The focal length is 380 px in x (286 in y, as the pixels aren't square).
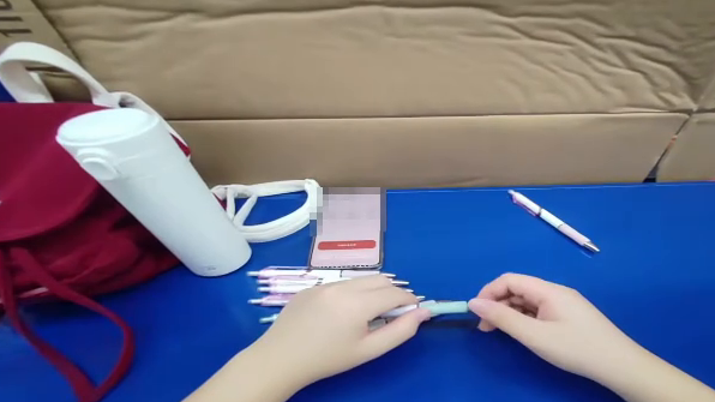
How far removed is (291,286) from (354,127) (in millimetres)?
242

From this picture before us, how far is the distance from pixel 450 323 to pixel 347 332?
125 millimetres

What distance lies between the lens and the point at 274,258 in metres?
0.415

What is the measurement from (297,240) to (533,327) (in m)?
0.275

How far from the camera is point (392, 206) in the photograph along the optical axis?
467 millimetres

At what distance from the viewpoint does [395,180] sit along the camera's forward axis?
19.51 inches

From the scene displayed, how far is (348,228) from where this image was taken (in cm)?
43.8

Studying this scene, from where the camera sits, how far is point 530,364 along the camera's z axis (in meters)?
0.279

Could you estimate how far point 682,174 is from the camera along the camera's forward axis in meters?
0.479

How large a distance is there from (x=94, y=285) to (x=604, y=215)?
0.547m

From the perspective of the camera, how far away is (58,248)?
34.9cm

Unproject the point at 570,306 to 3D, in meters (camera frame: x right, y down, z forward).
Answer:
(0.149, 0.098, 0.242)

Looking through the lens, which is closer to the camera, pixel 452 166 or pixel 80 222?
pixel 80 222

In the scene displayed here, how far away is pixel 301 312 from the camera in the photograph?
0.865 feet

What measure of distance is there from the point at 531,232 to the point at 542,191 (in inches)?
4.28

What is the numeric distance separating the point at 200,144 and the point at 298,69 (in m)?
0.178

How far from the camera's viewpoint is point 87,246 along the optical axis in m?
0.351

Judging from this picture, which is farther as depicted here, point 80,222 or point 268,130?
point 268,130

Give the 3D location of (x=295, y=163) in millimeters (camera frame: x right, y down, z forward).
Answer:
(-75, -61, 495)

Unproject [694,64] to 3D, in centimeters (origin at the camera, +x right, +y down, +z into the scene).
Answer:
(34.9, -18.7, 36.9)
